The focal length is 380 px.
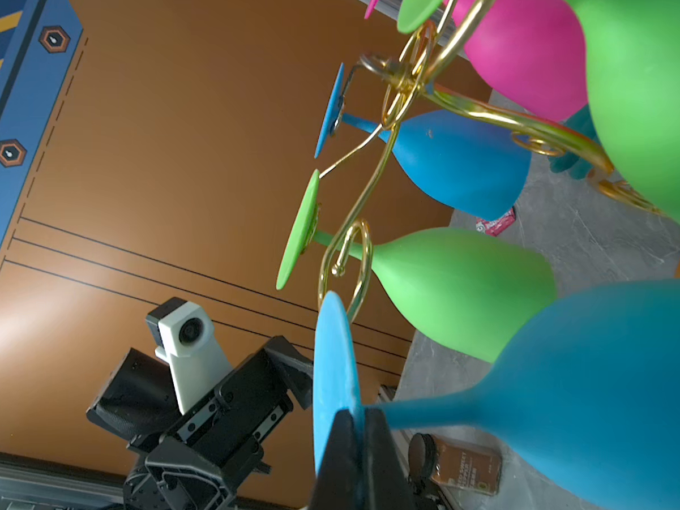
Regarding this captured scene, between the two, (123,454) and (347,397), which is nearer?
(347,397)

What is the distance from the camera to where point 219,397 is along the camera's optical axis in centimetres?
33.7

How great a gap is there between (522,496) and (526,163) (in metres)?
0.35

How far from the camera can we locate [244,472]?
13.13 inches

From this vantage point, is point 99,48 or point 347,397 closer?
point 347,397

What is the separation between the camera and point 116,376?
37.0 centimetres

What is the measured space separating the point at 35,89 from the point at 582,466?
2.845ft

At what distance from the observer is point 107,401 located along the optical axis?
366 millimetres

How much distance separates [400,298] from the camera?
0.833ft

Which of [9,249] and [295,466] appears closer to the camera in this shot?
[9,249]

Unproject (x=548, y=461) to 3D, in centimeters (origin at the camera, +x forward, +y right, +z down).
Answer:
(12.8, 6.8, 6.2)

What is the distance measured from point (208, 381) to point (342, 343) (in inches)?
10.84

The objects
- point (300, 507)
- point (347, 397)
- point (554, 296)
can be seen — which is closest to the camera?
point (347, 397)

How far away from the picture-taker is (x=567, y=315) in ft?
0.45

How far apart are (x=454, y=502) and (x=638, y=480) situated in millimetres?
499

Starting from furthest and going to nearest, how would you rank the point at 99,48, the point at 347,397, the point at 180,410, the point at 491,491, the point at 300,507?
the point at 300,507
the point at 99,48
the point at 491,491
the point at 180,410
the point at 347,397

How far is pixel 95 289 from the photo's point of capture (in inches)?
28.49

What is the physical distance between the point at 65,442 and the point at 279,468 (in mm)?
391

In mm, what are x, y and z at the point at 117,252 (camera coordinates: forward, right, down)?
(721, -402, -9)

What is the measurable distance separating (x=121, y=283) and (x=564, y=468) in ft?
2.51

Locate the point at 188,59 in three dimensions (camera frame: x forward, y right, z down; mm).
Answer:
(696, -283, -347)

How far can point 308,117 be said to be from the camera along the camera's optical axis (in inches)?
29.60

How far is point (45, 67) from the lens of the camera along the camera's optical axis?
0.66 m
